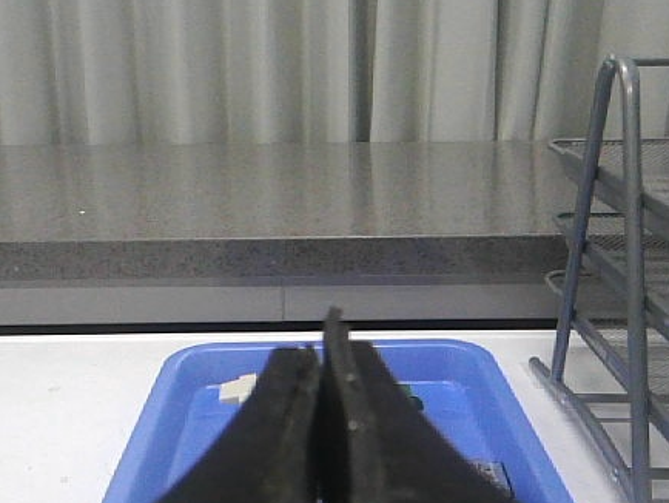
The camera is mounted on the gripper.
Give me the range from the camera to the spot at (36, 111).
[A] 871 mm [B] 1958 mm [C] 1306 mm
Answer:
C
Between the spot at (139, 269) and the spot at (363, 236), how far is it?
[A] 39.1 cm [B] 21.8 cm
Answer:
B
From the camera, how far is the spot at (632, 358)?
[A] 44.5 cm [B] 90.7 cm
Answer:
A
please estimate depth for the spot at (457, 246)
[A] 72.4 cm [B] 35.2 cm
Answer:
A
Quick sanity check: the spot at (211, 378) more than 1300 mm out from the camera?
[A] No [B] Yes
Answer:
A
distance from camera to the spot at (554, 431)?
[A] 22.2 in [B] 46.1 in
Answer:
A
